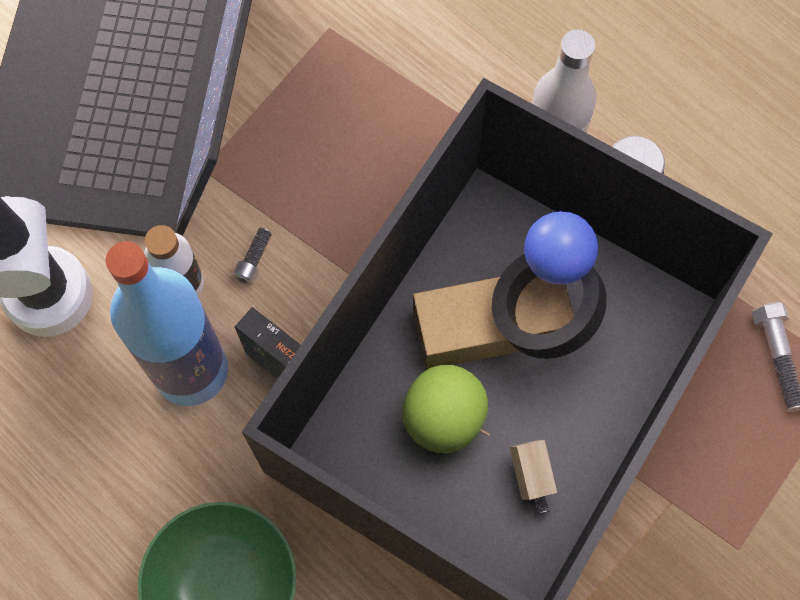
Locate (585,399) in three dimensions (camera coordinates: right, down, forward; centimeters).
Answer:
(18.4, 9.9, 120.6)

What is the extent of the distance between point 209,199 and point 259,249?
8.9 cm

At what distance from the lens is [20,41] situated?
52.75 inches

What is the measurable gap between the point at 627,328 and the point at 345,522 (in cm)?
34.4

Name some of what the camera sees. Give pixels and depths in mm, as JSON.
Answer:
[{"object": "box", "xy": [265, 342], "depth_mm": 1139}]

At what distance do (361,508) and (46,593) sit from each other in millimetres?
349

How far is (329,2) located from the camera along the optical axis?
4.490 feet

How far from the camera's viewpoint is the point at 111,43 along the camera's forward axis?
1.338 m

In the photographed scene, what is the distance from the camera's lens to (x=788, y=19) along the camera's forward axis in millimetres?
2191

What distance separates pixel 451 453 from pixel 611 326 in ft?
0.687

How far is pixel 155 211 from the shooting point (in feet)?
4.167

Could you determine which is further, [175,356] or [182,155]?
[182,155]

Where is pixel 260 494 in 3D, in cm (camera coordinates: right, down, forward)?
(-13.5, 18.9, 118.1)

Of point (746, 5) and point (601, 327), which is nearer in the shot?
point (601, 327)

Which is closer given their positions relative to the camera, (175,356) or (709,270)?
(175,356)

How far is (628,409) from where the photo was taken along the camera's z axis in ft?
3.945

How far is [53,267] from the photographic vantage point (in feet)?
3.851

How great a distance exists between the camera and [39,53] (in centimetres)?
133.5
